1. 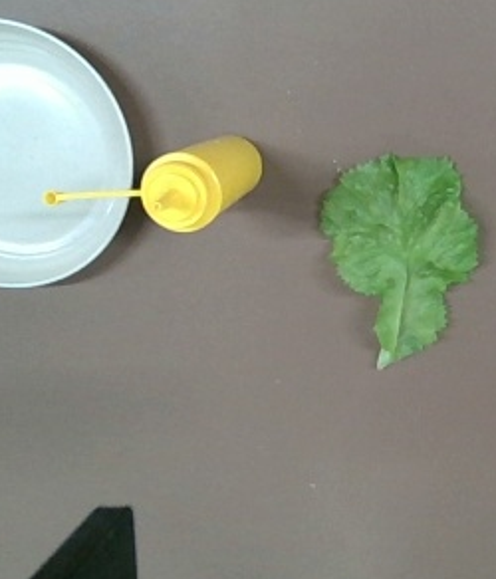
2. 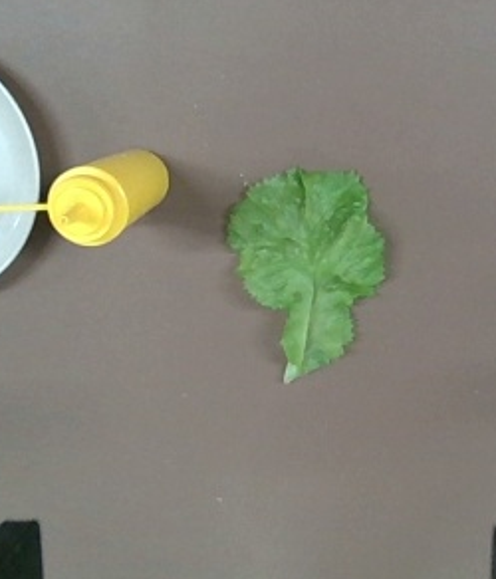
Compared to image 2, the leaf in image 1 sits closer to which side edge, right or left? right
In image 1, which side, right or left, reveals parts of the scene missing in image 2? left
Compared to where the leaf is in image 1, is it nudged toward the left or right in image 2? left
